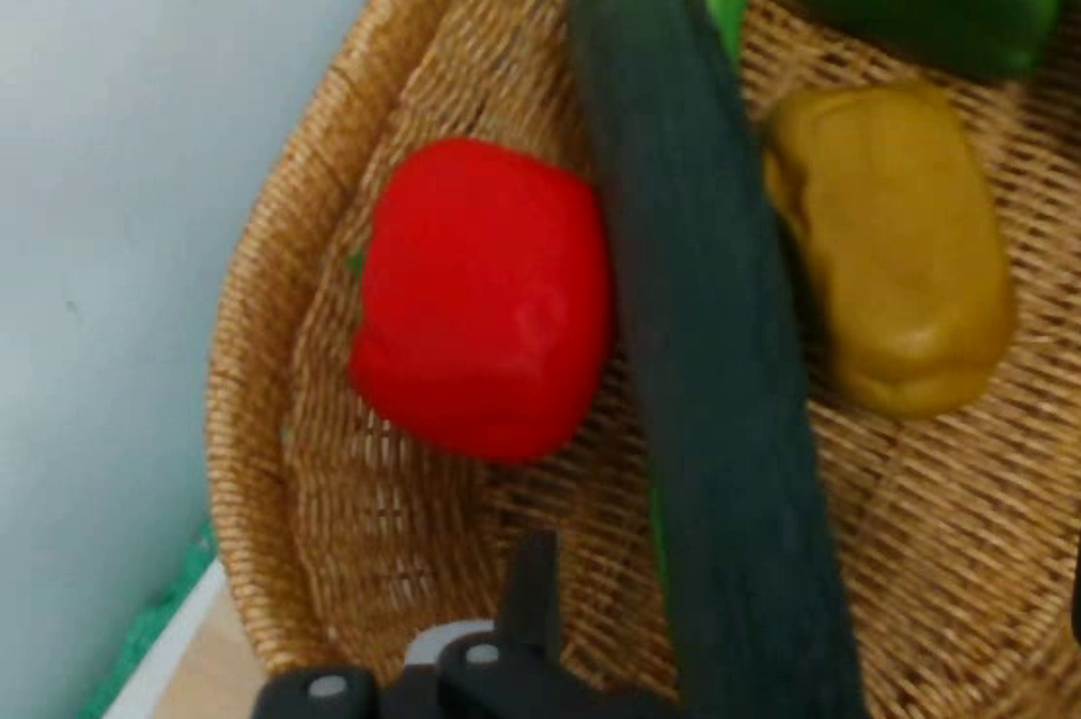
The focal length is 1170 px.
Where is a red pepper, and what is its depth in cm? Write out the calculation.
Pixel: (487, 300)
Edges: (457, 452), (519, 152)
Apparent size = sqrt((519 - 457)^2 + (452 - 152)^2) = 306 px
Real size: about 7.6 cm
Distance = focal length * real size / apparent size = 1170 * 7.6 / 306 = 29.1 cm
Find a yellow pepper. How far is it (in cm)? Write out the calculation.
Pixel: (893, 249)
Edges: (845, 88), (955, 411)
Apparent size = sqrt((955 - 845)^2 + (411 - 88)^2) = 341 px
Real size: about 8.8 cm
Distance = focal length * real size / apparent size = 1170 * 8.8 / 341 = 30.2 cm
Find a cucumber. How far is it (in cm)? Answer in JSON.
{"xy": [708, 385], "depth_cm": 24.4}
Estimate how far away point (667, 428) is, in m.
0.248
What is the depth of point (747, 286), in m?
0.252
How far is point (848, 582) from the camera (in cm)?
31.3
